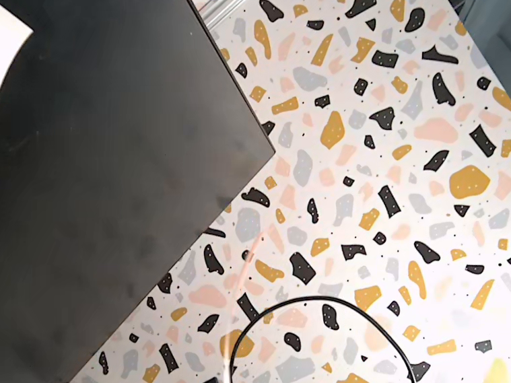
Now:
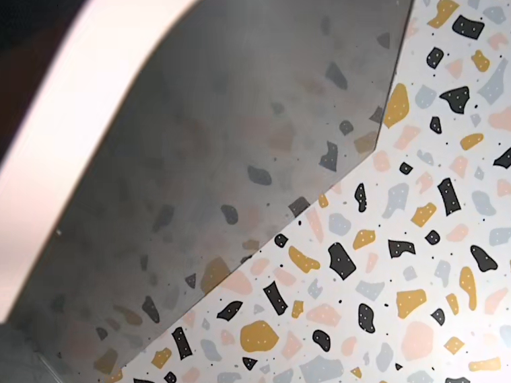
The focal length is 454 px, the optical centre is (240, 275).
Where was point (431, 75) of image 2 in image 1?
[359, 101]
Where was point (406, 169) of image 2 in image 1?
[348, 182]
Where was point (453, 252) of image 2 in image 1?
[399, 249]
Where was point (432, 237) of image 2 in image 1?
[379, 238]
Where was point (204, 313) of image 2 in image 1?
[185, 328]
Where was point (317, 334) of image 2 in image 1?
[288, 337]
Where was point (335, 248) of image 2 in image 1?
[295, 257]
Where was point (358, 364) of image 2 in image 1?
[327, 360]
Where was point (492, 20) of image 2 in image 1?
[404, 51]
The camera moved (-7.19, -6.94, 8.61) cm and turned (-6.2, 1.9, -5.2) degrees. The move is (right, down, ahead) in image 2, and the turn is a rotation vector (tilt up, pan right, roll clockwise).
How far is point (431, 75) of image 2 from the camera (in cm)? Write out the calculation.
In image 1: (359, 101)
Lens distortion: small, but non-square pixels can throw off triangulation
Depth ≈ 66.6 cm
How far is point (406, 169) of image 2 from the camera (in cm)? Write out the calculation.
In image 1: (348, 182)
Lens distortion: small, but non-square pixels can throw off triangulation
Depth ≈ 68.8 cm
